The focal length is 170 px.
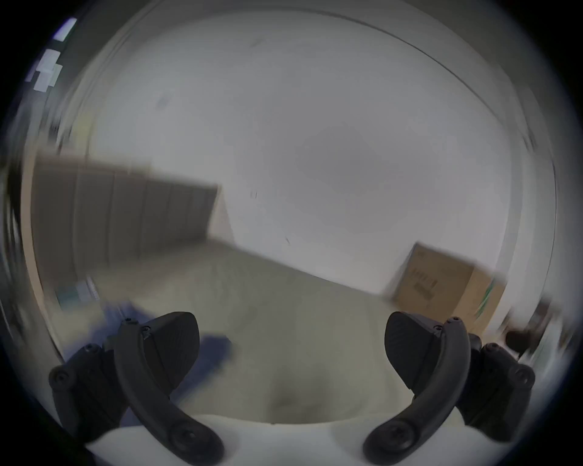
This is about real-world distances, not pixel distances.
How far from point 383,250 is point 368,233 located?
0.169 m

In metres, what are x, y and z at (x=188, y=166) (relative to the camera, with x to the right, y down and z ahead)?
(-0.863, -0.560, 1.203)

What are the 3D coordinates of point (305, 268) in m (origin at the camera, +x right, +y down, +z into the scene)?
(0.091, 0.238, 1.182)

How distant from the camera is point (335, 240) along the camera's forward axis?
1.140 m

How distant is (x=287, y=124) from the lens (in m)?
1.079

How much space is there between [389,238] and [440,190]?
0.600 metres

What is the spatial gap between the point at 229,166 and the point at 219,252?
2.079 feet

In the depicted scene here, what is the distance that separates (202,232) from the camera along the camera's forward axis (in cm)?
105.7

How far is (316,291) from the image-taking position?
94.1 centimetres

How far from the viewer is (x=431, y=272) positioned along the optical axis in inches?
33.35

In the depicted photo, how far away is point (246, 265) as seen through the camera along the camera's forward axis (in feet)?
3.405

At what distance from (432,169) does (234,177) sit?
150.7 centimetres

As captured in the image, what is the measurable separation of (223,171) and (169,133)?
0.817 meters

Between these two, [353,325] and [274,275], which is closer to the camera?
[353,325]

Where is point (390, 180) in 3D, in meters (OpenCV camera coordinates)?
(0.681, -0.374, 1.040)

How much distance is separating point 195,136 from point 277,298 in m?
1.413

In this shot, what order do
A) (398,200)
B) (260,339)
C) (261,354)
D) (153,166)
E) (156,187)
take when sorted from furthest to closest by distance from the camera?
(153,166), (398,200), (156,187), (260,339), (261,354)

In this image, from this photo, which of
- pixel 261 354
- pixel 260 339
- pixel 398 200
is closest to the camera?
pixel 261 354

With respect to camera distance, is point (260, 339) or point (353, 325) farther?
point (353, 325)

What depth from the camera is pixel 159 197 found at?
1.979 feet

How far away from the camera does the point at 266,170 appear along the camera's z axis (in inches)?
44.85

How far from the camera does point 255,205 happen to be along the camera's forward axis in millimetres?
1177

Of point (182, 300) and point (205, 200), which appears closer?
point (182, 300)
